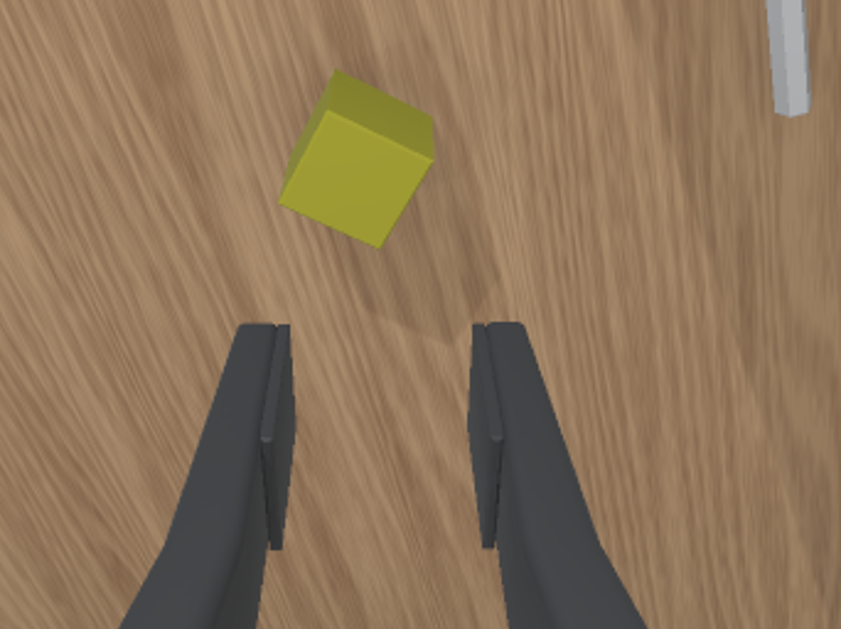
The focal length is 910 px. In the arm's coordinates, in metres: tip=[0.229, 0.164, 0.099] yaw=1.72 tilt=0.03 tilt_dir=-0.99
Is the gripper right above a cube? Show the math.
Cube: at (357, 160)
Spot straight below the gripper: (396, 8)
Gap right in the image ~ -0.008 m
Gap up in the image ~ -0.029 m
Image right, in the arm's axes = (cos(yaw), sin(yaw)) = (cos(1.72), sin(1.72)) = (-0.149, 0.989)
Image up, in the arm's axes = (-sin(yaw), cos(yaw)) = (-0.989, -0.149)
Move = gap right * image right + gap up * image up = -0.008 * (-0.149, 0.989) + (-0.029) * (-0.989, -0.149) = (0.030, -0.004) m
Target = tip + move = (0.229, 0.164) + (0.030, -0.004) = (0.259, 0.160) m
Length of the move = sqrt(0.030**2 + (-0.004)**2) = 0.030 m
Lined up (within 0.02 m)? 0.030 >= 0.02, so no
